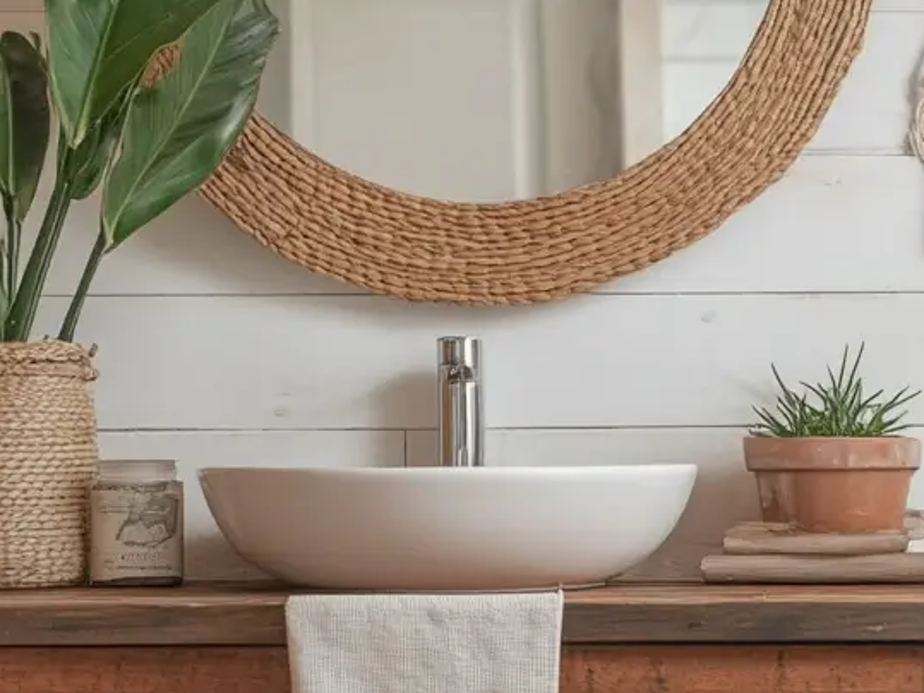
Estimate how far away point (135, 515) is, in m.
1.750
